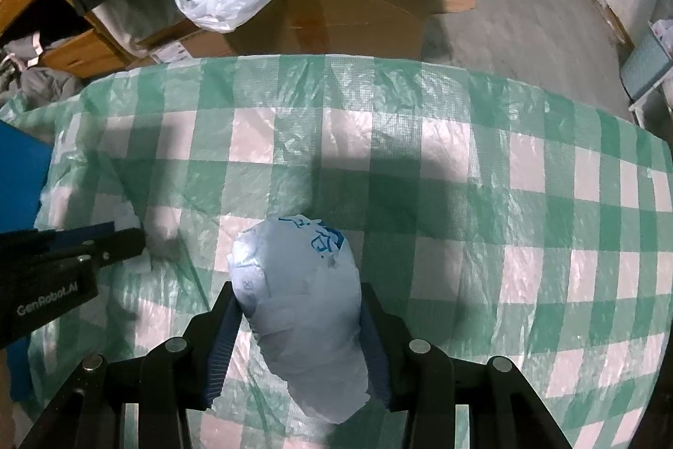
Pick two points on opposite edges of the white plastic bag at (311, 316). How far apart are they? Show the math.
Actual size ≈ 4.0 cm
Endpoints: (254, 335), (360, 302)
Size in the image = √((360 - 254)² + (335 - 302)²) = 111 px
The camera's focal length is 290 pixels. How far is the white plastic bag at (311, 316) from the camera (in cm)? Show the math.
Depth = focal length × actual size / size in the image = 290 × 4.0 / 111 = 10.5 cm
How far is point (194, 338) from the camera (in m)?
0.078
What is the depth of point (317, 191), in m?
0.166
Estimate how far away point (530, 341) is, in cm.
12.6
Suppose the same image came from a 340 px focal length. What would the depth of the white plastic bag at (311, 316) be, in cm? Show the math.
Depth = focal length × actual size / size in the image = 340 × 4.0 / 111 = 12.3 cm
